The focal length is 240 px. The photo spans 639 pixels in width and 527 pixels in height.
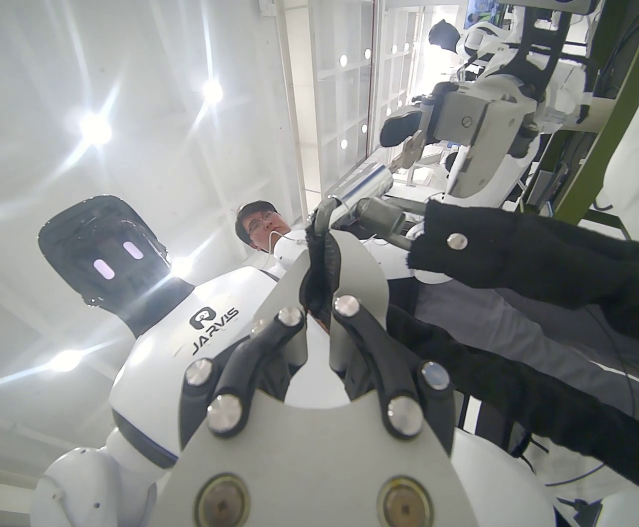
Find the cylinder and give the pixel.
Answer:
[369,181]

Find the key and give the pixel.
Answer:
(411,148)

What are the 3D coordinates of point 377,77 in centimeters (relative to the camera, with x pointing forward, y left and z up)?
(550.3, -135.3, 415.0)

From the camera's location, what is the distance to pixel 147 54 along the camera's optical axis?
8.648ft

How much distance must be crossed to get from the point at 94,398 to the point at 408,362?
4666 millimetres

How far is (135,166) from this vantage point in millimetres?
2975

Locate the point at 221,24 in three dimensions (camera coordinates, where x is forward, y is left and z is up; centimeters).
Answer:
(312.9, 138.1, 320.3)

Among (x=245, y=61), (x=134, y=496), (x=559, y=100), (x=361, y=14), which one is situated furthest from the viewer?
(x=361, y=14)

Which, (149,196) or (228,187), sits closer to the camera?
(149,196)

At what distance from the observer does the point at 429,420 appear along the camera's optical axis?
6.0 cm

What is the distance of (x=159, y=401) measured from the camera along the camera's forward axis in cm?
26.5

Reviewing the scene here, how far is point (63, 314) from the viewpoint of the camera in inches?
107.48

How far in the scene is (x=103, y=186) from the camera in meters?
2.772

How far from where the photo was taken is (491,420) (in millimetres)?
1313

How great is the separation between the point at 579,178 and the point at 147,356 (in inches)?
33.04

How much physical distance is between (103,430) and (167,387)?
459.2 centimetres

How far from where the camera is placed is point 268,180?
15.658 ft

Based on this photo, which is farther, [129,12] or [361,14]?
[361,14]

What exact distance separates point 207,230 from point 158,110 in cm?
185.6
